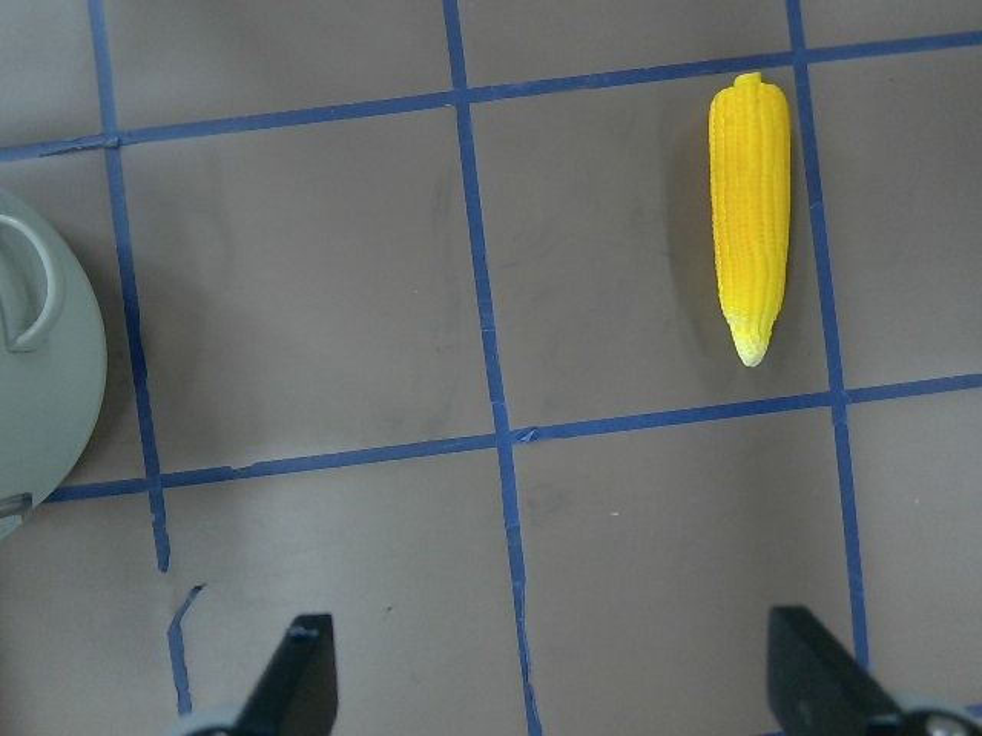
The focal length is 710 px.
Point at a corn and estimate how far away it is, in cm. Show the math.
Pixel: (748, 114)
Edges: (749, 74), (749, 365)
Size in the image = 365 - 74 = 291 px
Physical size ≈ 18.7 cm
Distance = focal length · physical size / size in the image = 710 · 18.7 / 291 = 45.6 cm
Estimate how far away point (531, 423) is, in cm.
49.6
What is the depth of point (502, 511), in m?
0.497
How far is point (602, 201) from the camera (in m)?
0.491
